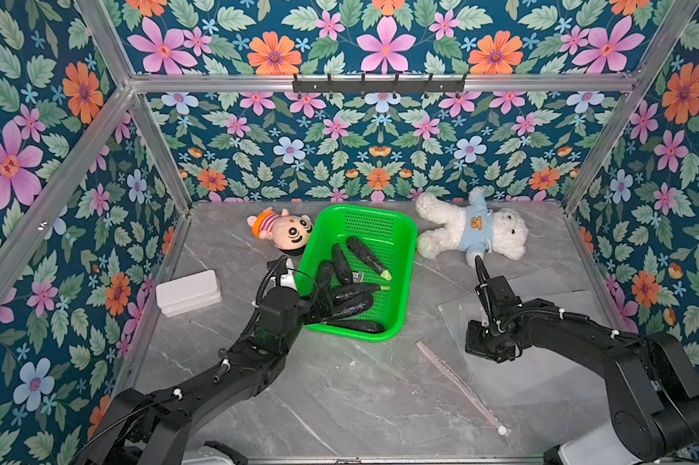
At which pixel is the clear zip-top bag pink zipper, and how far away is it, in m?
(473, 395), 0.861 m
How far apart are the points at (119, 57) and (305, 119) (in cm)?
43.1
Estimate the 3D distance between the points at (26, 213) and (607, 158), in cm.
131.6
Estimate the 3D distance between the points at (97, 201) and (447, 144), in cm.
86.3
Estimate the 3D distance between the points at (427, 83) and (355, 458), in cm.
82.8
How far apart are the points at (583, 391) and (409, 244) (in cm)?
49.9
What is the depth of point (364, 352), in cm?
93.1
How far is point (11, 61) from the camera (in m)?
0.661
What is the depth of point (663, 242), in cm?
90.3
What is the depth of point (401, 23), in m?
0.858
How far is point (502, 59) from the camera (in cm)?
92.0
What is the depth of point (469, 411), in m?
0.848
